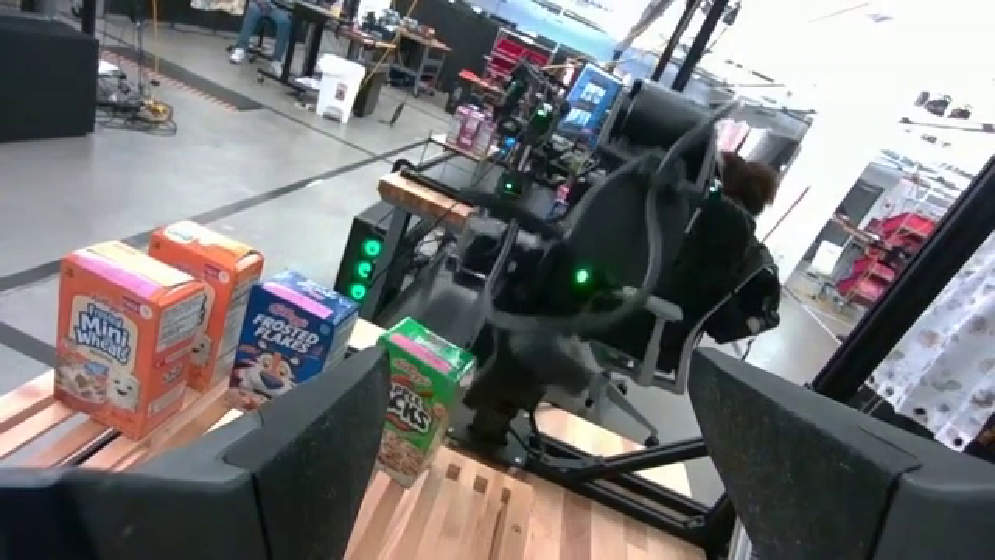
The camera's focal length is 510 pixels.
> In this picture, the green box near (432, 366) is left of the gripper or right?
Left
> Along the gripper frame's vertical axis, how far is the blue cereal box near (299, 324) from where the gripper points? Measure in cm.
Down 10.2 centimetres
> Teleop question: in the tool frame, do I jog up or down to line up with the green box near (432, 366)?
Down
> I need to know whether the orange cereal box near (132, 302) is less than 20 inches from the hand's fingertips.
Yes
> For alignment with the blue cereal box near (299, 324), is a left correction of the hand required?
Yes
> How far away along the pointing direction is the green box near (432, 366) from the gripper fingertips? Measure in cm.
23.9 centimetres
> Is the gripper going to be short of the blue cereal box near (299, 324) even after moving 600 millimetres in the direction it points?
No
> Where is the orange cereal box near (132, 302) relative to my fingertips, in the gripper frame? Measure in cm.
Left 24.7 centimetres, down 6.5 centimetres, forward 19.9 centimetres
